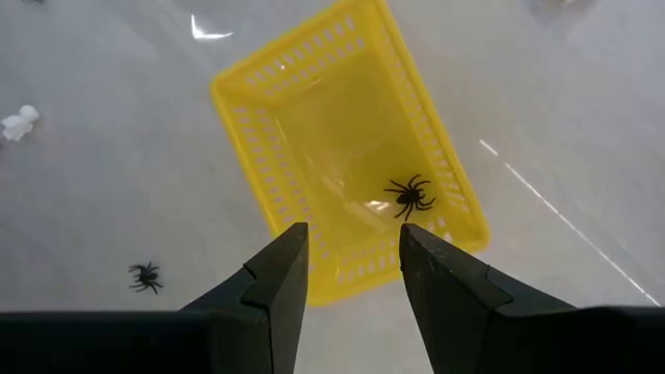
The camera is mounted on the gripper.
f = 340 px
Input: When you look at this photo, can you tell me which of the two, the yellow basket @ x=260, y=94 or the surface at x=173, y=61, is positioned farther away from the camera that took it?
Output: The surface at x=173, y=61.
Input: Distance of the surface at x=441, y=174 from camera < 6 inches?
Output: No.
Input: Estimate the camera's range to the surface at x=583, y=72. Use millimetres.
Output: 205 millimetres.
